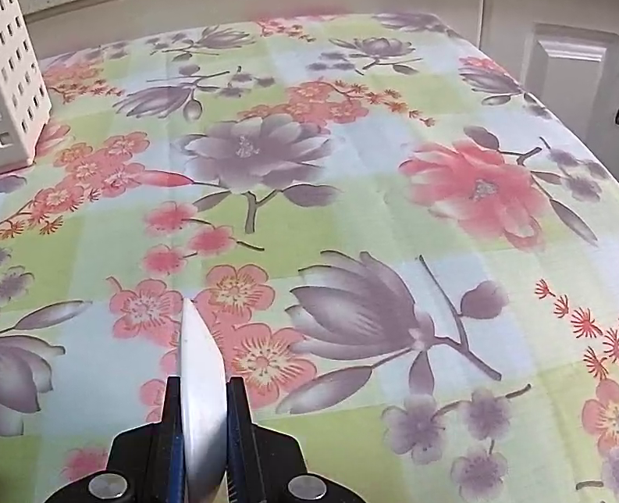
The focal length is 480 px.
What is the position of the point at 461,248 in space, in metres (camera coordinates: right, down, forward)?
(0.065, -0.002, 0.196)

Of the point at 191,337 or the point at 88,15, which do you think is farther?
the point at 88,15

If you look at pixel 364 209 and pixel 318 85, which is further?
pixel 318 85

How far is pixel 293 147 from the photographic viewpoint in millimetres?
251

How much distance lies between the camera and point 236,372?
154 mm

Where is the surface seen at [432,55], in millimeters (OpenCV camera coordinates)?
(101, -150, 348)

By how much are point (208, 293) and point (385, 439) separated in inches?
3.34

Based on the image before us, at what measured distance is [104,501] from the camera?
67 millimetres

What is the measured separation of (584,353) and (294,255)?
4.81 inches

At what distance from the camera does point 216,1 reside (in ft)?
1.284

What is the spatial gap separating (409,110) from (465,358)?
6.73 inches

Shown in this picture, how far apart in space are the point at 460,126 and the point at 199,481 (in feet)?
0.790

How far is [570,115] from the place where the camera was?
1.863ft

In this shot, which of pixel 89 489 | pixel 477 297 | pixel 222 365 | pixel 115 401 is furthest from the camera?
pixel 477 297

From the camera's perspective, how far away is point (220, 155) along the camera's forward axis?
24.6cm

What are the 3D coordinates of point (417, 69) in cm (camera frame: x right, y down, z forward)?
(8.2, -12.9, 32.6)

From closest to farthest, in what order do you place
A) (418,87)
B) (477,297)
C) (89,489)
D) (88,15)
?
1. (89,489)
2. (477,297)
3. (418,87)
4. (88,15)

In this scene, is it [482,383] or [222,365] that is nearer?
[222,365]

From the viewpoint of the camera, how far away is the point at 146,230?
0.205 m

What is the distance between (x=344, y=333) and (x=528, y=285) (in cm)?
8.1

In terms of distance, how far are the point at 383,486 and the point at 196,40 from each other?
377mm

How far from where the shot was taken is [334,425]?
0.141 meters

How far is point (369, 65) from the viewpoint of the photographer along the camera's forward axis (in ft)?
1.082
